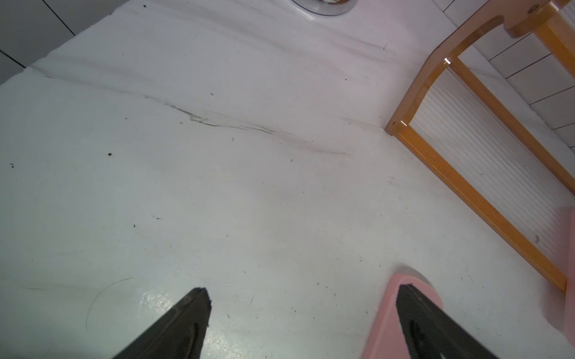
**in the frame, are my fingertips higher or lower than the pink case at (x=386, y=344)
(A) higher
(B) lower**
(A)

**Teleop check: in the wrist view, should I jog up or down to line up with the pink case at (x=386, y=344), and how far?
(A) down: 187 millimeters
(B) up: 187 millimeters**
(A)

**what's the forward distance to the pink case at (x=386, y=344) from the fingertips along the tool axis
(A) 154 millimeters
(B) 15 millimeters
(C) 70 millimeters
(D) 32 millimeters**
(C)

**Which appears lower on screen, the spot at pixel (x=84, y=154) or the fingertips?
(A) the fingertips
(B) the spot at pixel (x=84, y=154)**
(A)

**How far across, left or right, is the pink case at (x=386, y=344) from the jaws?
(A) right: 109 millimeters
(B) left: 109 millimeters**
(A)

